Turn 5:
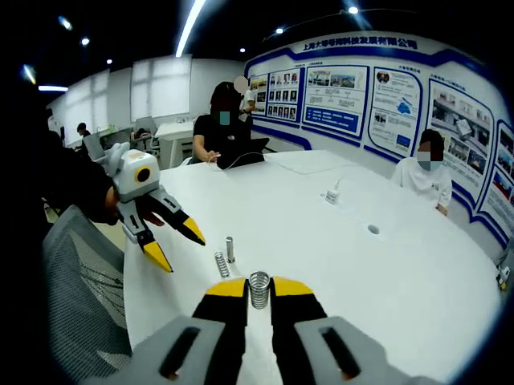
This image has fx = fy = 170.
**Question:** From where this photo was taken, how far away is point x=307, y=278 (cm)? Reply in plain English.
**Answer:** Point x=307, y=278 sits 27.3 centimetres from the camera.

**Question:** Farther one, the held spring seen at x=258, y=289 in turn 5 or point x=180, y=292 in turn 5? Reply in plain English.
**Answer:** Between the held spring seen at x=258, y=289 in turn 5 and point x=180, y=292 in turn 5, the object deeper in the scene is point x=180, y=292 in turn 5.

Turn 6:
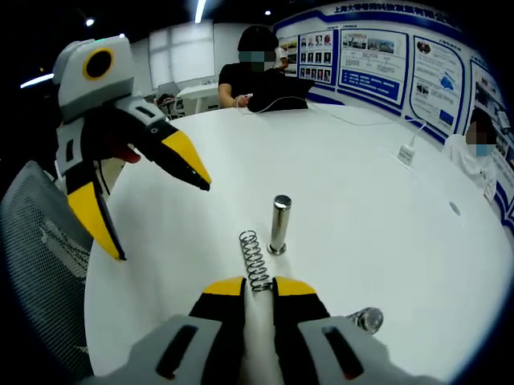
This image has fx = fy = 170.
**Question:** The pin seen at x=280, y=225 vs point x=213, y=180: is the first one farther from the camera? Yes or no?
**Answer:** no

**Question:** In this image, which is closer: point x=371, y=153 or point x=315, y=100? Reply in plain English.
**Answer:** Measured from the camera, the closer of point x=371, y=153 and point x=315, y=100 is point x=371, y=153.

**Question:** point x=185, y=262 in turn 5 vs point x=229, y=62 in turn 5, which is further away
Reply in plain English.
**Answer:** Comparing point x=229, y=62 in turn 5 and point x=185, y=262 in turn 5, the more distant object is point x=229, y=62 in turn 5.

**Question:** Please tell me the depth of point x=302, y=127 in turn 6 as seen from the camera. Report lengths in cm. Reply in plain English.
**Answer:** The scene depth at point x=302, y=127 in turn 6 is 38.2 centimetres.

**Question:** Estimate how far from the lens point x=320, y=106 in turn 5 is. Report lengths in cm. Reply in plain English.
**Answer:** In camera coordinates, point x=320, y=106 in turn 5 has a depth of 228.8 centimetres.

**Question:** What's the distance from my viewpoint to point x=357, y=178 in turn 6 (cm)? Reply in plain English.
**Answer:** The depth of point x=357, y=178 in turn 6 is 22.4 centimetres.

